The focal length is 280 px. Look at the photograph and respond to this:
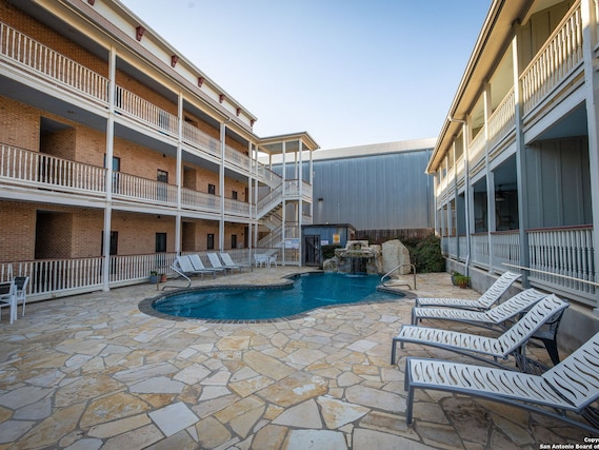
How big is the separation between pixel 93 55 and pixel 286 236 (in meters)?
12.9

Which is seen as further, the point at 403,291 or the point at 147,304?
the point at 403,291

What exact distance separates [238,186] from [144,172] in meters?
8.35

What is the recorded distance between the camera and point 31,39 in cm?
776

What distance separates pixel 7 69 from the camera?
7.11 metres

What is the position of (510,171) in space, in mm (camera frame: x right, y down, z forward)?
(6720, -1720, 9171)

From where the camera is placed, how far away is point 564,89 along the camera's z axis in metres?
4.77

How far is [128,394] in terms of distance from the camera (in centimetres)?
296

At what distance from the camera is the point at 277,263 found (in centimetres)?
1793

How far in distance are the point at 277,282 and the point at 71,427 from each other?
28.4ft

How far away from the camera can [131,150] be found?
12220 millimetres

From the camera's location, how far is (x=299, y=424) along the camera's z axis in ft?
8.13

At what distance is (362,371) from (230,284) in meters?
7.82

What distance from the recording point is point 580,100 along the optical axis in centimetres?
432

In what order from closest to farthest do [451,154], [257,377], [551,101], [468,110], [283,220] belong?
[257,377] → [551,101] → [468,110] → [451,154] → [283,220]

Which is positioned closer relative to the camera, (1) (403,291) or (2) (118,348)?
(2) (118,348)

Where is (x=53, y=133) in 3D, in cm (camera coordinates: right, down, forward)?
(-941, -349, 1037)

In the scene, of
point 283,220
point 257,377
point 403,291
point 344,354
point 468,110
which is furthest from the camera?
point 283,220

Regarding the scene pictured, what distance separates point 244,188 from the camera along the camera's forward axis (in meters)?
21.7

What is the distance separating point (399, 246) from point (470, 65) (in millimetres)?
8424

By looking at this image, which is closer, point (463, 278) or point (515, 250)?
point (515, 250)

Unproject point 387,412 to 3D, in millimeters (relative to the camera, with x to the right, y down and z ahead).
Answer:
(822, 1757, 2649)

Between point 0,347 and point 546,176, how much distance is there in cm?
1060
